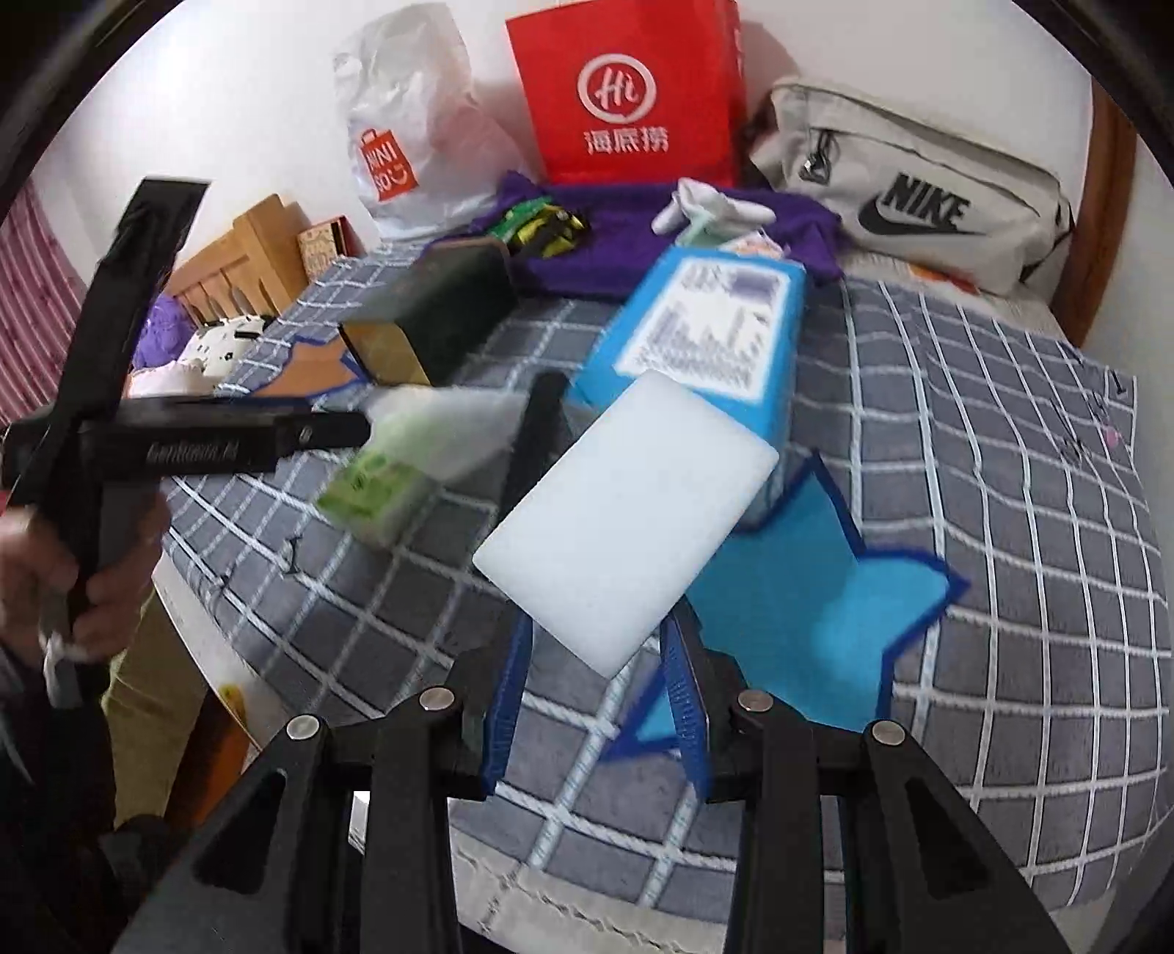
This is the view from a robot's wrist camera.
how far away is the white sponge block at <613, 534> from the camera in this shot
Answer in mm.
Estimated at 112 millimeters.
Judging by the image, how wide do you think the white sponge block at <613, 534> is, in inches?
Close to 1.8 inches.
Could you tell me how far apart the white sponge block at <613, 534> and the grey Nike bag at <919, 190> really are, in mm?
The distance is about 453 millimeters.
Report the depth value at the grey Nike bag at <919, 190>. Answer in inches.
It's about 10.5 inches away.
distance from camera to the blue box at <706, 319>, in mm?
I'd estimate 202 millimeters.
